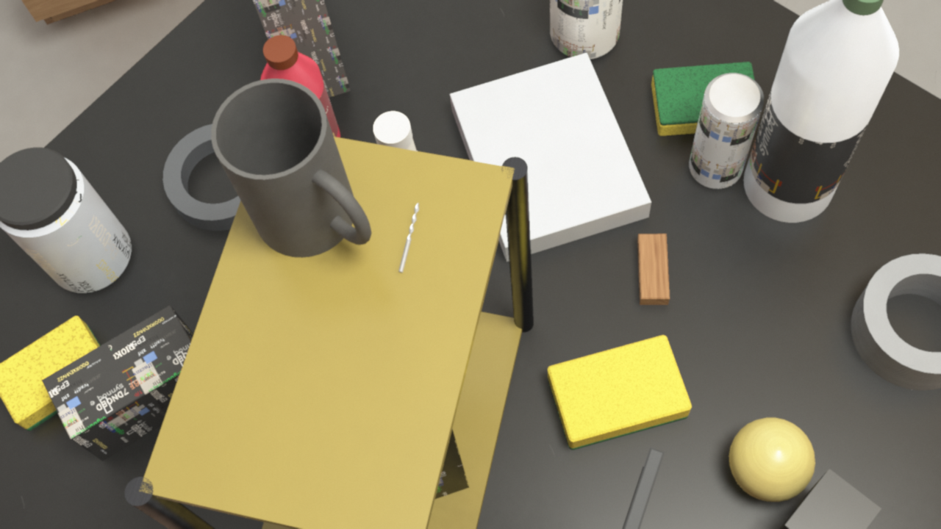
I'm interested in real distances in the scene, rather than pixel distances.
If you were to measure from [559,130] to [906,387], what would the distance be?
407 millimetres

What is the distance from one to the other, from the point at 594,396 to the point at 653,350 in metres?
0.07

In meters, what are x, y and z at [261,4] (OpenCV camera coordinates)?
(-0.192, -0.239, 1.051)

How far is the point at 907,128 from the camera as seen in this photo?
45.40 inches

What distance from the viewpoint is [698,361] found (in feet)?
3.50

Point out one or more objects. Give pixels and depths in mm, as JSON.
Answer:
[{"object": "sponge", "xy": [618, 392], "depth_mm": 1027}]

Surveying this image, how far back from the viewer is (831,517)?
3.032ft

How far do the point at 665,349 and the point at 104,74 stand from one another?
153.8 centimetres

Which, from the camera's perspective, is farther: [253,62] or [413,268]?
[253,62]

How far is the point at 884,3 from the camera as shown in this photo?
2.17 m

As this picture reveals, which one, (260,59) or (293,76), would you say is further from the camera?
(260,59)

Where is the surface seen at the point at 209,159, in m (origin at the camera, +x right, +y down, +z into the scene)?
(-0.272, -0.109, 1.191)

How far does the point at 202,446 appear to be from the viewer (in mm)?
745

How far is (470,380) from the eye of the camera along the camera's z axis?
1065 millimetres

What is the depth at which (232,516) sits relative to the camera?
1.04 m

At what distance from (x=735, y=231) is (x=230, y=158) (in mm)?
563

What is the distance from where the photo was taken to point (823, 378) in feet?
3.46

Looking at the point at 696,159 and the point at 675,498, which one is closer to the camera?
the point at 675,498
